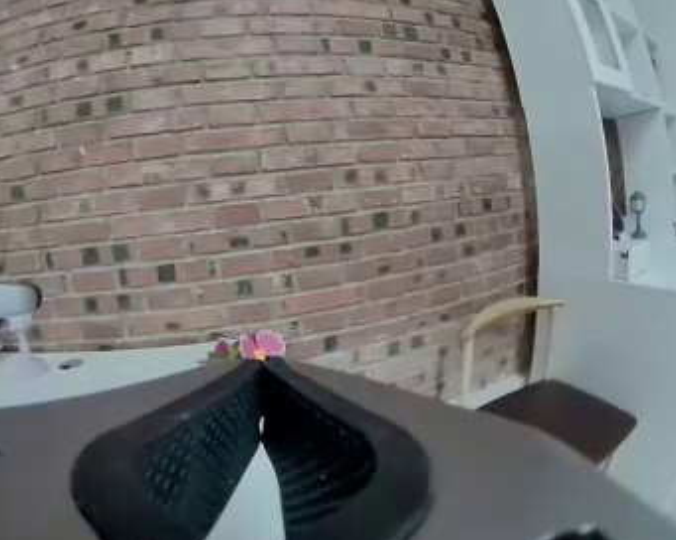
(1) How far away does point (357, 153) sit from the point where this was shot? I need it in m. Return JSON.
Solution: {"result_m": 0.724}
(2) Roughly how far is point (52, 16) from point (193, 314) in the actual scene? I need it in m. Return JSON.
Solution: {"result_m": 0.874}
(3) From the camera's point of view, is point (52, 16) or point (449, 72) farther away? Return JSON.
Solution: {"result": "point (449, 72)"}
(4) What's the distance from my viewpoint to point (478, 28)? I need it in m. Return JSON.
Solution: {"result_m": 0.810}
